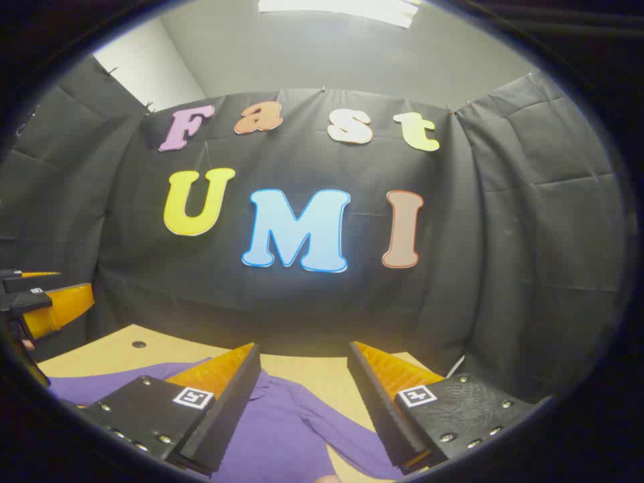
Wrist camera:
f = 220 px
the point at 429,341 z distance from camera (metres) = 0.679
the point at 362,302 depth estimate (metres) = 0.689
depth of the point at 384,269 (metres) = 0.708
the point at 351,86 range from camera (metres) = 0.989
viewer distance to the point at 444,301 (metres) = 0.693
